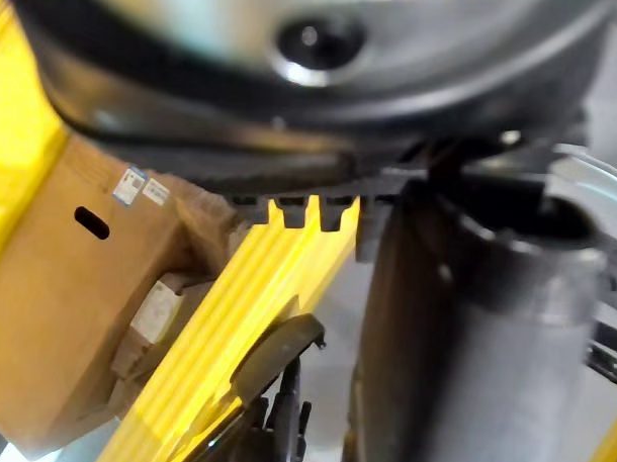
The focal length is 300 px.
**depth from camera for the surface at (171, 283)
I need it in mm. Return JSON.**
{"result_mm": 527}

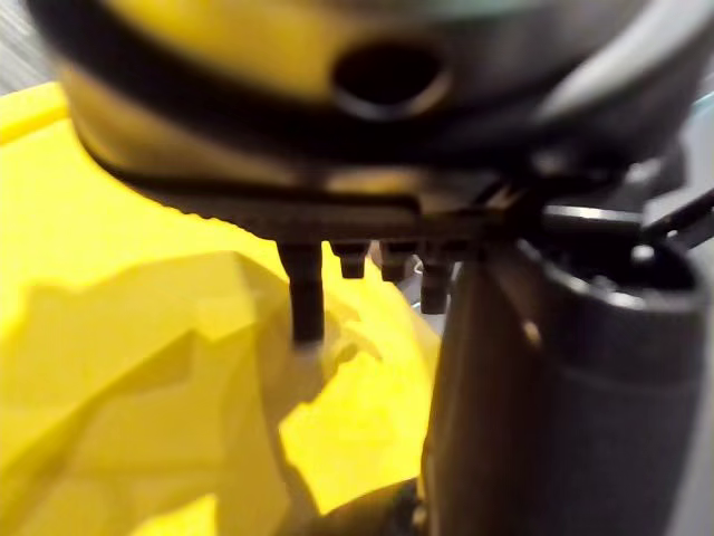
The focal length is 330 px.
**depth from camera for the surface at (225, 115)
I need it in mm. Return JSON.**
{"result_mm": 46}

